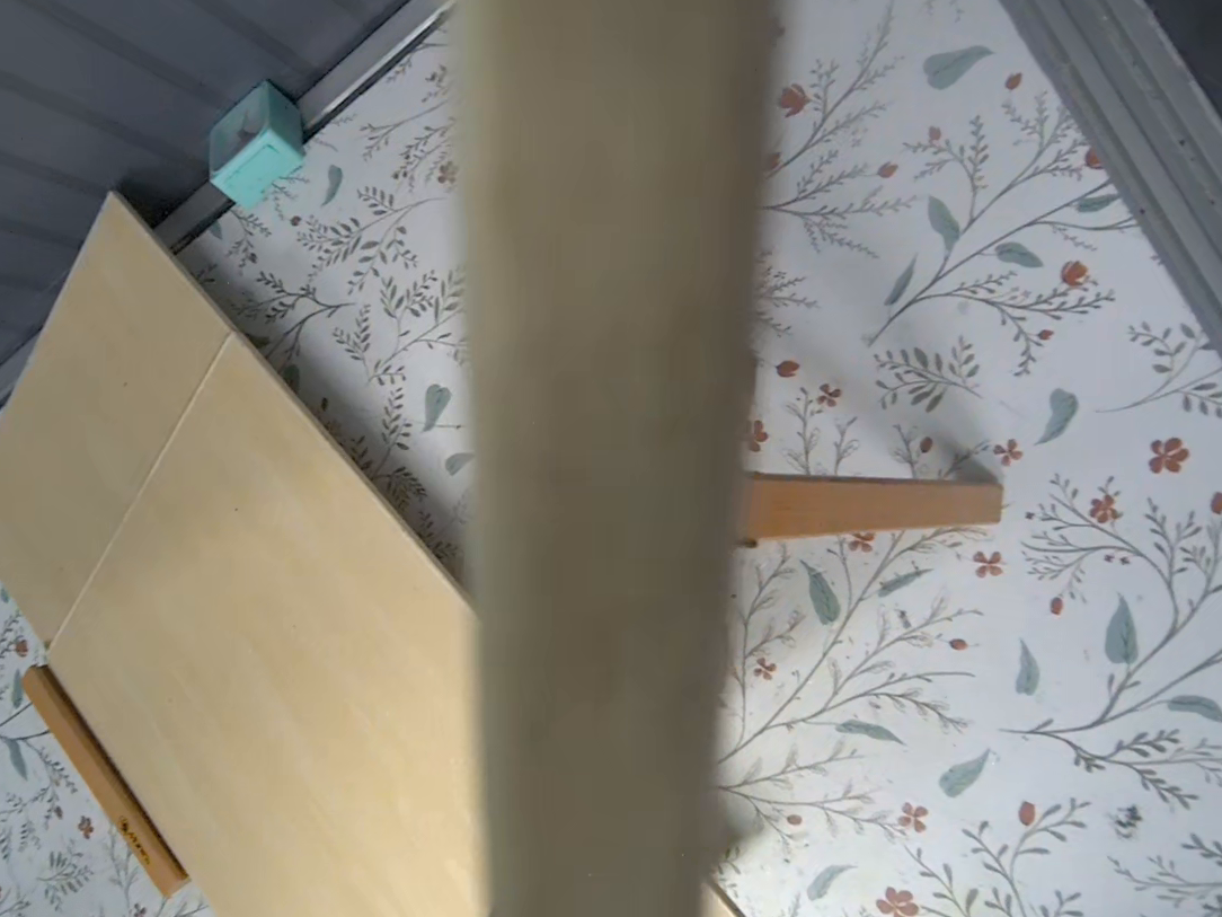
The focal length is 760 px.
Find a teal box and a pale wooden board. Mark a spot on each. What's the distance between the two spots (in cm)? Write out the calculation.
Teal box: pixel (256, 141), depth ≈ 50.6 cm
Pale wooden board: pixel (135, 333), depth ≈ 52.3 cm
Offset in the image plane ≈ 14.7 cm
Depth offset = 52.3 − 50.6 = 1.7 cm
Distance = √(offset in the image plane² + depth offset²) = √(14.7² + 1.7²) = 14.8 cm
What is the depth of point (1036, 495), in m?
0.38
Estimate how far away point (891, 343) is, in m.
0.41
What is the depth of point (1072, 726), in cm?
37.8
